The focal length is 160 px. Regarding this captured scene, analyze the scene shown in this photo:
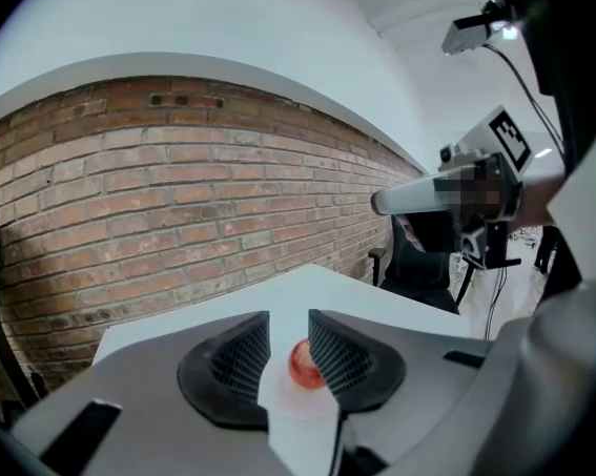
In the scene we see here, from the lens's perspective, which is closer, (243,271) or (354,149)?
(243,271)

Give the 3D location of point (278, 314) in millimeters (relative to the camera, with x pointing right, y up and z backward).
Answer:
(-50, -195, -376)

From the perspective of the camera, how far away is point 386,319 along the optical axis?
1.036ft

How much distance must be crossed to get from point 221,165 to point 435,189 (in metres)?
0.48

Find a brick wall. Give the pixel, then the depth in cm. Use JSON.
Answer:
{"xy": [164, 204], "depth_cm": 32.4}

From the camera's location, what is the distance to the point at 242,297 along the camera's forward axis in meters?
0.44

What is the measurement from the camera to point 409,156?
1.25 metres

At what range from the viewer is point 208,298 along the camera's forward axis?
424 millimetres

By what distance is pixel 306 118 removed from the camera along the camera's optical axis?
57.0 centimetres

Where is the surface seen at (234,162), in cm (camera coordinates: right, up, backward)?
(-18.8, 22.8, -42.9)

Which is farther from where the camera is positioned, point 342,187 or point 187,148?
point 342,187

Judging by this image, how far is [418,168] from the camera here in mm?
1831

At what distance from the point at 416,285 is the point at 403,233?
0.40 metres

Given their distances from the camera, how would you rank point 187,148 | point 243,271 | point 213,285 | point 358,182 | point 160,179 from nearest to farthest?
point 160,179, point 187,148, point 213,285, point 243,271, point 358,182

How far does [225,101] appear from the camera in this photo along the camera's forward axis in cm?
36.8

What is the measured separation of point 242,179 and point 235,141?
0.395 feet

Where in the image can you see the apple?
(305, 364)

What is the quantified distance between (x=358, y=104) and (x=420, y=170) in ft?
7.18

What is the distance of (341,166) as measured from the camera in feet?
2.46
